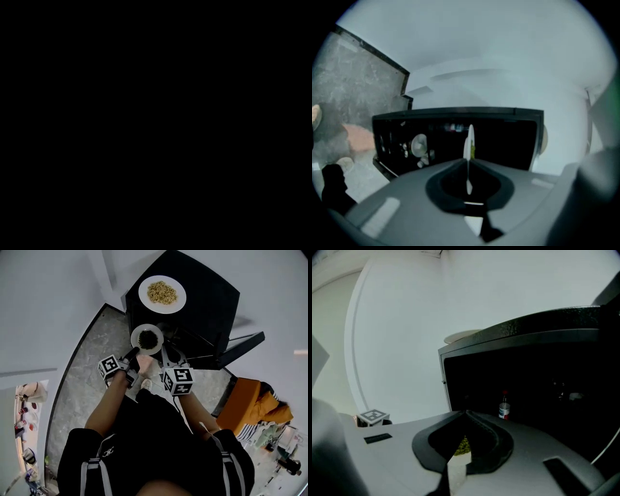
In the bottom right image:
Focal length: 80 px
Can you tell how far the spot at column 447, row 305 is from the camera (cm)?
Roughly 73.5 centimetres.
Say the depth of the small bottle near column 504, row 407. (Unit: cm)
Roughly 39.8 centimetres.
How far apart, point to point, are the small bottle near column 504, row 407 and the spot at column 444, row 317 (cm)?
Roughly 91.4 centimetres.
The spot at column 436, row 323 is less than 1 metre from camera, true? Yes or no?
Yes.
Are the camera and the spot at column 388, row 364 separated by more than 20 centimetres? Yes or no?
Yes.
